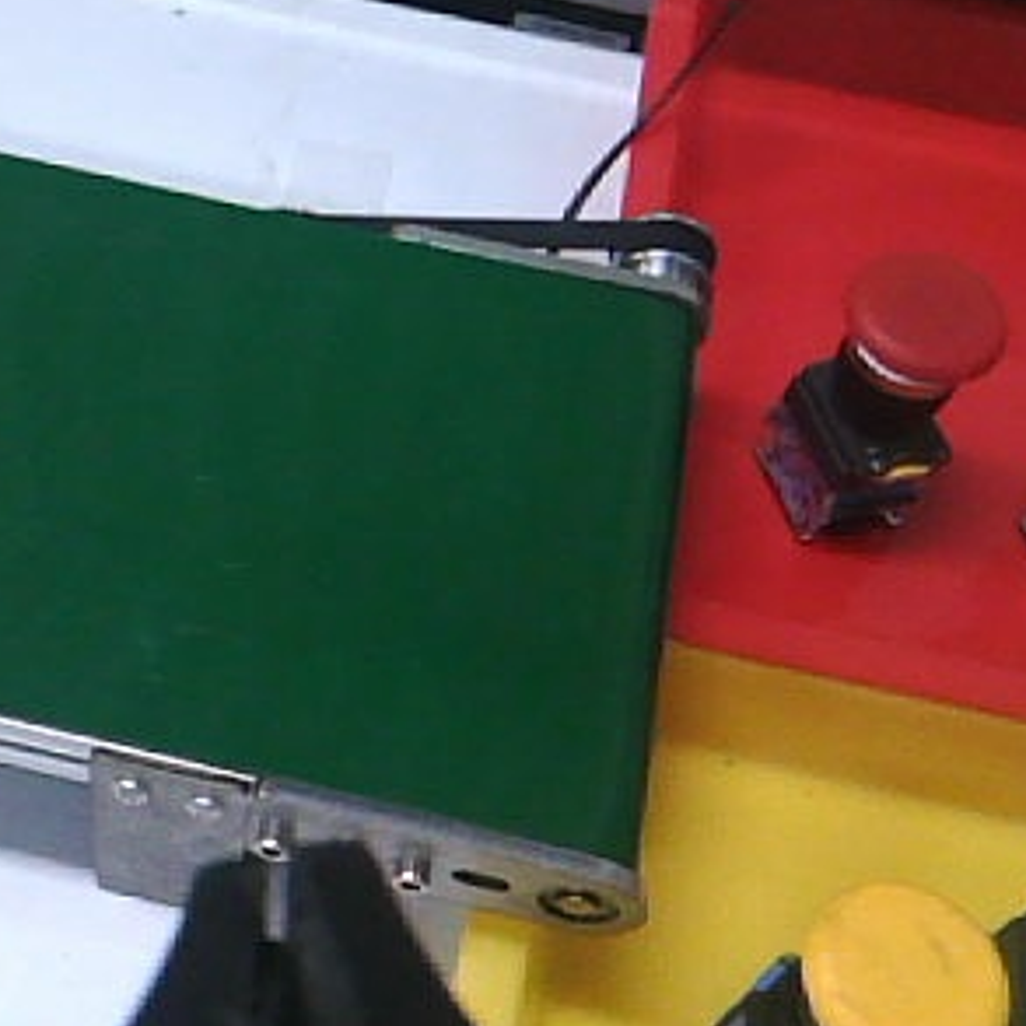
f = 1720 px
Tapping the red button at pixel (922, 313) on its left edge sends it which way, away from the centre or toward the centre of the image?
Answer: Away from the centre
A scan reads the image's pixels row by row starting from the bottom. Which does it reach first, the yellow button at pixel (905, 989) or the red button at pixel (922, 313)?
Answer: The yellow button
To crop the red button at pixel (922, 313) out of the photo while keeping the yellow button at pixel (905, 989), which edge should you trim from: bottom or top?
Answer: Top
